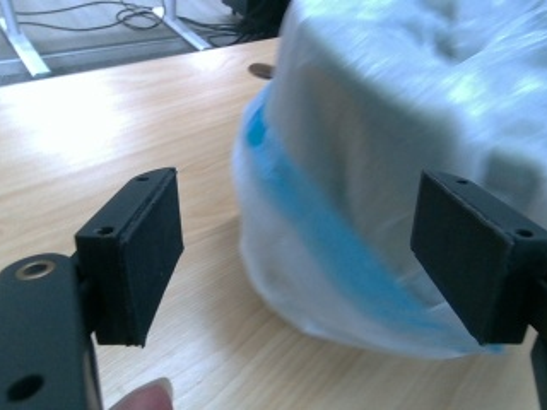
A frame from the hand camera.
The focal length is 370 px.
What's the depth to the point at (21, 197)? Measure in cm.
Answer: 31.3 centimetres
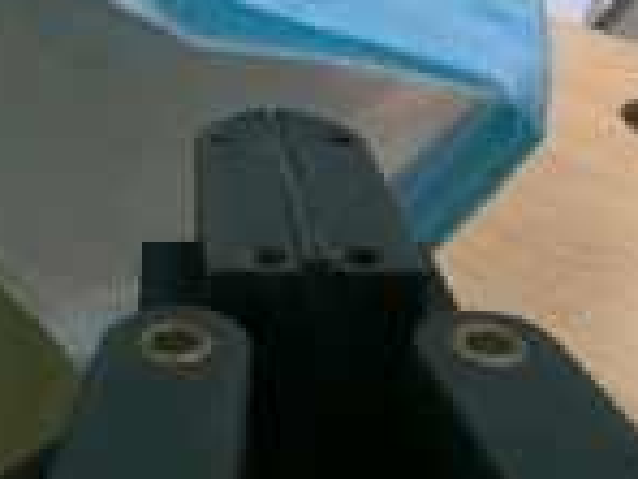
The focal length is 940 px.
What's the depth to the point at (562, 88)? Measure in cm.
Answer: 50.9 centimetres
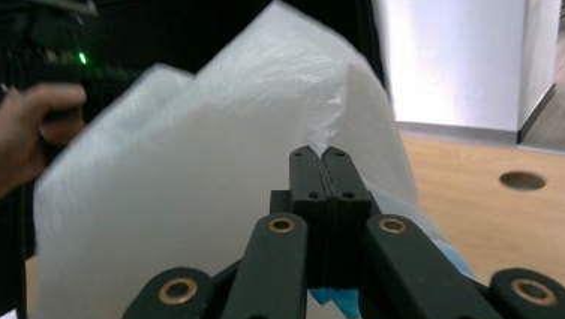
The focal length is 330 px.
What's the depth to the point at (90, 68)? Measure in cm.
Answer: 31.4 centimetres
